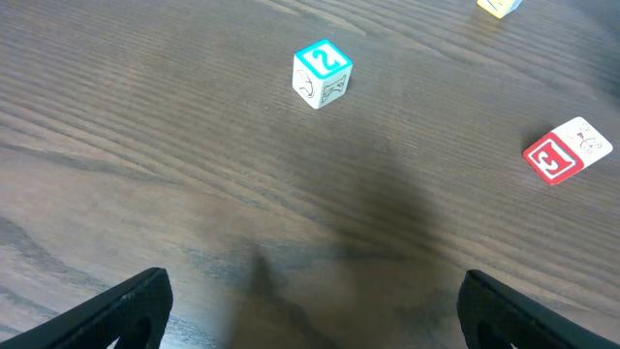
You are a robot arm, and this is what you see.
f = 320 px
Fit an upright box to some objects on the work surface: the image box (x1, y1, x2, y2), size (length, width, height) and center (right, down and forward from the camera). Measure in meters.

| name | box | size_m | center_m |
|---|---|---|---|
| white blue block | [293, 39, 353, 109] | [0.032, 0.032, 0.031] | [0.007, -0.066, 0.221] |

